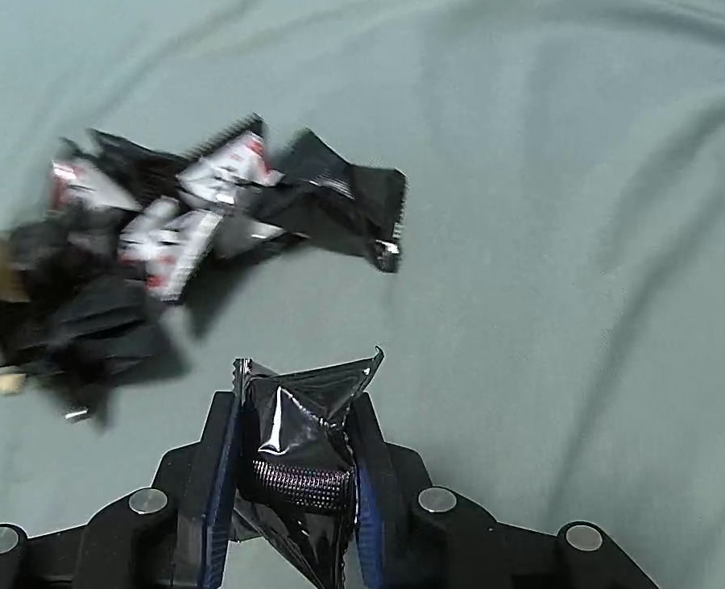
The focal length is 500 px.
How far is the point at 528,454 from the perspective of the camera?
0.182m

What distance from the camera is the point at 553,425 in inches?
7.29

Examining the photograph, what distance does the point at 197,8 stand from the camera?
33.0cm

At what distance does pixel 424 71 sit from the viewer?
271 millimetres

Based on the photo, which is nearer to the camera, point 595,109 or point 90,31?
point 595,109

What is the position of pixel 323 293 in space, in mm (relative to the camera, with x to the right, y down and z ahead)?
(-17, 0, 218)

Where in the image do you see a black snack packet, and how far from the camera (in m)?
(304, 445), 0.103 m

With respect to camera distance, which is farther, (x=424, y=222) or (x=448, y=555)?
(x=424, y=222)

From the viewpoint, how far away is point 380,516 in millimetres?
78

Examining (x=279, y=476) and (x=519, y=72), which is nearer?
(x=279, y=476)

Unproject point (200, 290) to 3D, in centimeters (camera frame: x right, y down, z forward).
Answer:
(-7.5, -0.2, 22.5)

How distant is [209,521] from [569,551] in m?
0.059

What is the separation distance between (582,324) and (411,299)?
7.6cm

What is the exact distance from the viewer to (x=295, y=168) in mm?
218

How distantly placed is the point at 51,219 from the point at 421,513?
208mm

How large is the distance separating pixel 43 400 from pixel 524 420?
8.65 inches

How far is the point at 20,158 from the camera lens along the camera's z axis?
281 mm

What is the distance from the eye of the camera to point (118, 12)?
1.148 ft
